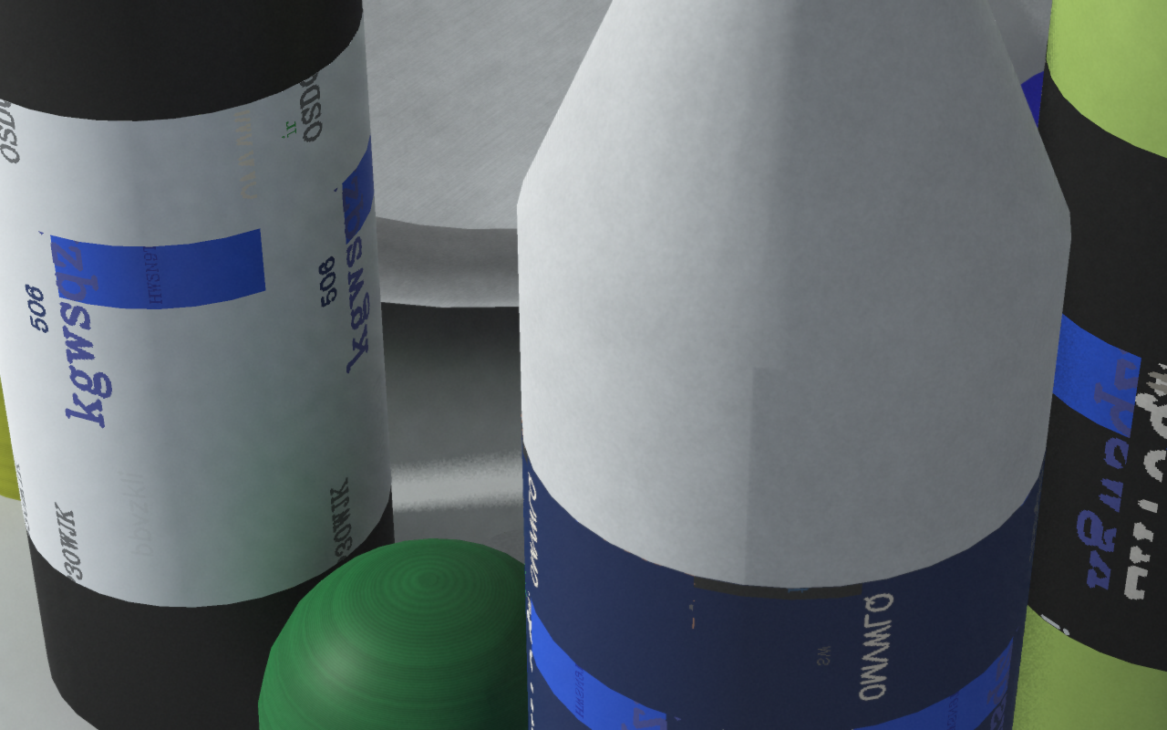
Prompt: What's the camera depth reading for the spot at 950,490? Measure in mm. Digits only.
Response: 352

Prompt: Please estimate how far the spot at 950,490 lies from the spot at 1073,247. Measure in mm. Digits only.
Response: 129

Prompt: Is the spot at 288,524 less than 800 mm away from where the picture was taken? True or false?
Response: true

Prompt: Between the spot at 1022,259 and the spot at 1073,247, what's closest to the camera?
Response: spot at 1022,259

